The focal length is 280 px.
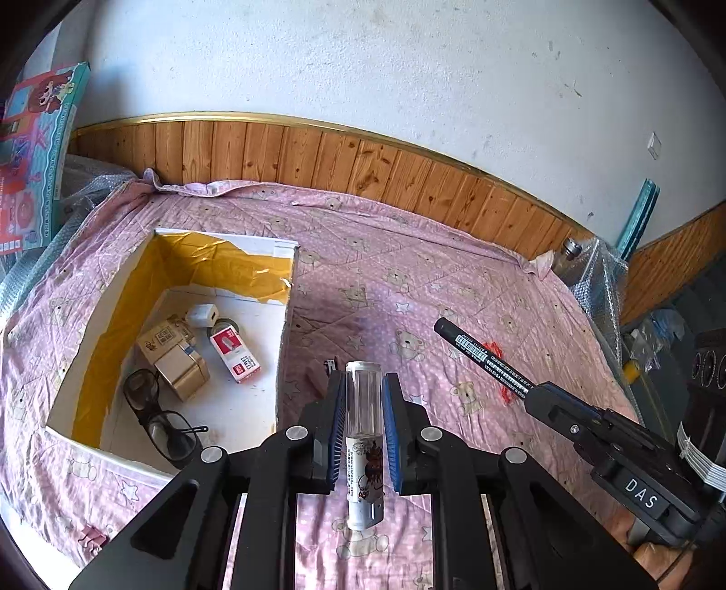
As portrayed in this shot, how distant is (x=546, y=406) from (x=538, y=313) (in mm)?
625

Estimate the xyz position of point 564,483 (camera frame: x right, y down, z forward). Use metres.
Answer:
(0.340, 0.296, 0.308)

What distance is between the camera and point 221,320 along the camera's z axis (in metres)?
0.371

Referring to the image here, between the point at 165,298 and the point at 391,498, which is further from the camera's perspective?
the point at 165,298

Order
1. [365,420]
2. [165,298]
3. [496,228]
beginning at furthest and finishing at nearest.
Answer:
[496,228] → [165,298] → [365,420]

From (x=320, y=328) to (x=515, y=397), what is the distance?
35.8 centimetres

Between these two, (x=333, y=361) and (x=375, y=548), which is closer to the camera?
(x=375, y=548)

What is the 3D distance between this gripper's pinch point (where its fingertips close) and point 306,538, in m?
0.229

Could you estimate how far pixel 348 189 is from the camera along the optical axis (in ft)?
2.170

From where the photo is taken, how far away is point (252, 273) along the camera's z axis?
0.387 meters

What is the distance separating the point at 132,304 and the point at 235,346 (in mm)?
161

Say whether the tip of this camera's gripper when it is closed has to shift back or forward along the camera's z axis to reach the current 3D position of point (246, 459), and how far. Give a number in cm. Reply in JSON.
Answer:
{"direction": "back", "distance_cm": 6.1}

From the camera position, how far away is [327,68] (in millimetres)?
444

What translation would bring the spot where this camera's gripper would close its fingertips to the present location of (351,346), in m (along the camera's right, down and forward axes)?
(-0.017, 0.023, 0.288)

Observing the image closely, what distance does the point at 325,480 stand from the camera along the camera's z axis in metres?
0.065

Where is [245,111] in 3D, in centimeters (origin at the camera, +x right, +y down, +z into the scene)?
(-27.7, -46.4, 49.6)

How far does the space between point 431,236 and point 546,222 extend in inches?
16.16

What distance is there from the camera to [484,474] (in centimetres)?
6.4

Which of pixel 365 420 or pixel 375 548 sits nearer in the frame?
pixel 365 420

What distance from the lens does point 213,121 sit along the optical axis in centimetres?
49.2

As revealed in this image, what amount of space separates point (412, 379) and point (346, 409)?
30.6 cm

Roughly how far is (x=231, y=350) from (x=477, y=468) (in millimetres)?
331

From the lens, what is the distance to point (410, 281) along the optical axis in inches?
22.64

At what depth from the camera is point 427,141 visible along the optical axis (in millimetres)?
581

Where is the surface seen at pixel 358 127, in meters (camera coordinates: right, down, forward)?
(-0.011, -0.421, 0.554)

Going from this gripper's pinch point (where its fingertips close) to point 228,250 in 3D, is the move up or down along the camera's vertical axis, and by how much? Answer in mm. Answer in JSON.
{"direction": "up", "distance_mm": 115}

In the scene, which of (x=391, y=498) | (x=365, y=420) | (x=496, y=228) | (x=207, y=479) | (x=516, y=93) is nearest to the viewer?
(x=207, y=479)
